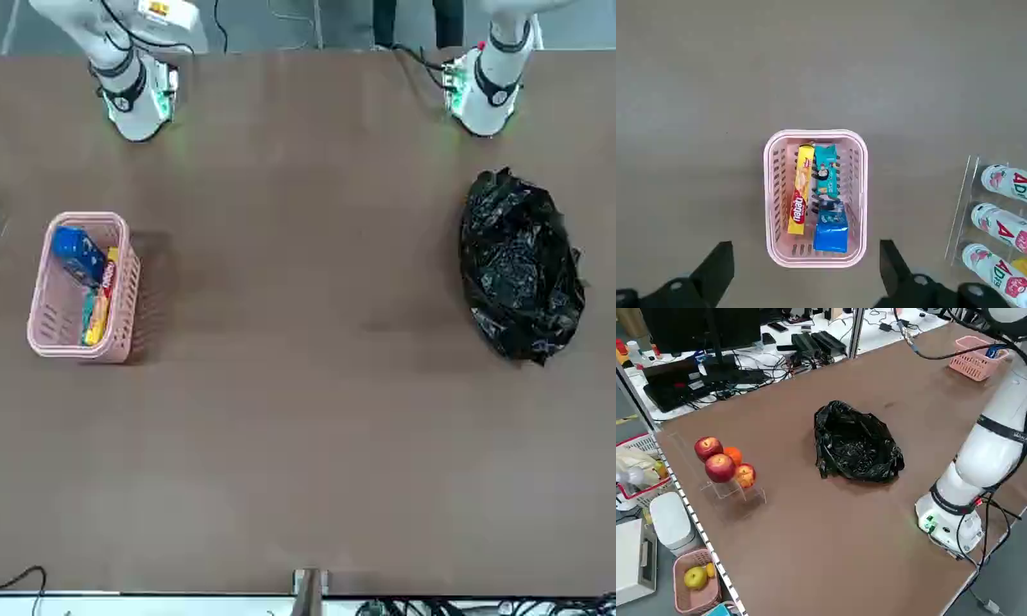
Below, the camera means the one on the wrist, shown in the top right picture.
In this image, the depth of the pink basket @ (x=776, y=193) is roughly 53 cm.
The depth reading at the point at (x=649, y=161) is 63 cm.
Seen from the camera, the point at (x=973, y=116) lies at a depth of 62 cm.
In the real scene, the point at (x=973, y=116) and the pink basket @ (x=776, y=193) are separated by 51 cm, point to point.
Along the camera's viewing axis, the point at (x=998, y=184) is 56 cm out.
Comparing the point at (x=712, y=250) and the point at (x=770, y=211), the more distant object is the point at (x=712, y=250).
